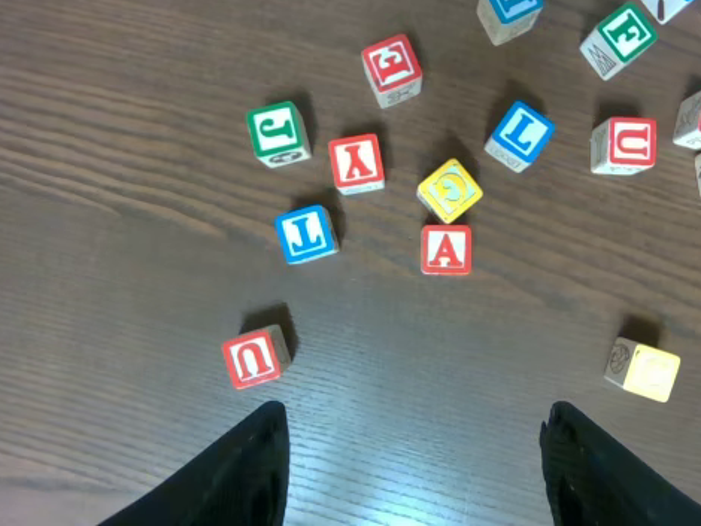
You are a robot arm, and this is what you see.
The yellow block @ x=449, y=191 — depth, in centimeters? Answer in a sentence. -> It's 30.0 cm away.
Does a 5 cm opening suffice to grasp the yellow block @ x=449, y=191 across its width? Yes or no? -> Yes
